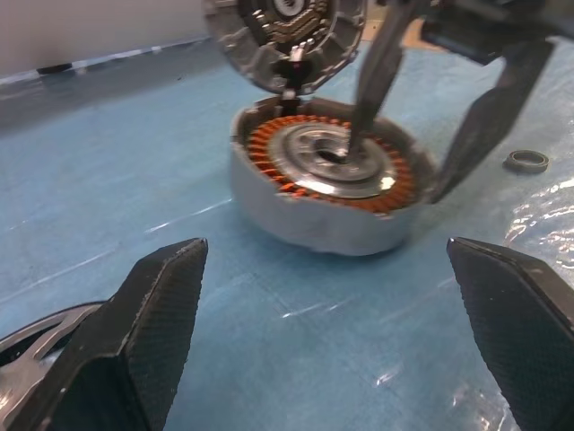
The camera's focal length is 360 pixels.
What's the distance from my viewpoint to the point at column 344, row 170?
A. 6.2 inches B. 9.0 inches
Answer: A.
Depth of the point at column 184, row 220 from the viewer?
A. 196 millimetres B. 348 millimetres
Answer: A.
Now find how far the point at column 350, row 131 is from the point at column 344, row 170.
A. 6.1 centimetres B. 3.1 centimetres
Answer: B.
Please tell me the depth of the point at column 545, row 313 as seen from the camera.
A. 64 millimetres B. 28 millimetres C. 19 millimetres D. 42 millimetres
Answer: A.
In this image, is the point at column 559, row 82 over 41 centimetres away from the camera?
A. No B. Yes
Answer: A.
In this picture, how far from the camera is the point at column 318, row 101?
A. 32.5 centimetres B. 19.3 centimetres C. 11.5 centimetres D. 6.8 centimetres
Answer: B.
